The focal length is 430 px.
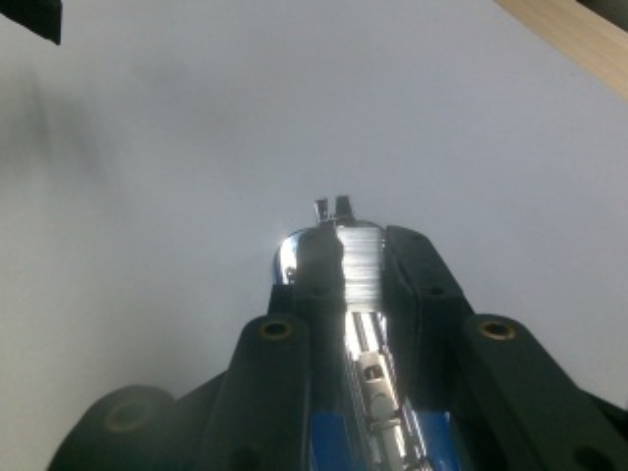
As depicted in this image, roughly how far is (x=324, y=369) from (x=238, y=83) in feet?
0.853

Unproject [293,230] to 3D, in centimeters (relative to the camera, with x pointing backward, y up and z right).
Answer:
(-22.0, 0.2, -1.0)

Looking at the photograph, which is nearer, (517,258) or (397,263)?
(397,263)

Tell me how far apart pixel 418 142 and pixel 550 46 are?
0.476 ft

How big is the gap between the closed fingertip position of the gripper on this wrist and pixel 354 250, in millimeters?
8

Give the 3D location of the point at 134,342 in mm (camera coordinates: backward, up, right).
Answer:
(-188, -47, -79)

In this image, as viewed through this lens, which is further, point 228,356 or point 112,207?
point 112,207

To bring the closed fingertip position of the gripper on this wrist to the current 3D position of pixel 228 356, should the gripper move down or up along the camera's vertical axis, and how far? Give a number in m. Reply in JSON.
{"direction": "down", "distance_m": 0.045}

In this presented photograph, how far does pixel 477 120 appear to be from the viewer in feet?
0.863

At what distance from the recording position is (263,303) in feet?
0.646

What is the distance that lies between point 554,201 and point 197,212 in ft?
0.625

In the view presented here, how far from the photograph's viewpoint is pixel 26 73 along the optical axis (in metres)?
0.311

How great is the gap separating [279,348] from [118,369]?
0.477 feet

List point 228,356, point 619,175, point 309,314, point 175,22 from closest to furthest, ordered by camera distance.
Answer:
point 309,314 < point 228,356 < point 619,175 < point 175,22

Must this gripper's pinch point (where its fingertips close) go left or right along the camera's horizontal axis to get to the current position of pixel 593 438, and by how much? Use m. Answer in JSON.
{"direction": "right", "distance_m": 0.021}

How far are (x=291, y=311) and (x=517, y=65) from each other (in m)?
0.290

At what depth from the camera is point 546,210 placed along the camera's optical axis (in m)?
0.221

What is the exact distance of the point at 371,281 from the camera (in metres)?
0.100

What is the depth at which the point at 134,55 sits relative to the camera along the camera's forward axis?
1.048 feet

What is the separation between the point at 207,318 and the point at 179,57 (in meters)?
0.216

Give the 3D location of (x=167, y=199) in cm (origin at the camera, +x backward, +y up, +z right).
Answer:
(-23.6, 2.0, -8.0)

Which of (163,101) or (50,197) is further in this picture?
(163,101)

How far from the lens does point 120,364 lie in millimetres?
183

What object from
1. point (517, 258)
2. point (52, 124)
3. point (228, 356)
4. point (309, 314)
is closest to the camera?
point (309, 314)

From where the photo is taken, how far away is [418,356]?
7.5cm

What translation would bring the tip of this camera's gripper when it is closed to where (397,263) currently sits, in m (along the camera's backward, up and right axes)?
(0.022, 0.000, 0.007)

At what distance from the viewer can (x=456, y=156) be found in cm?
24.6
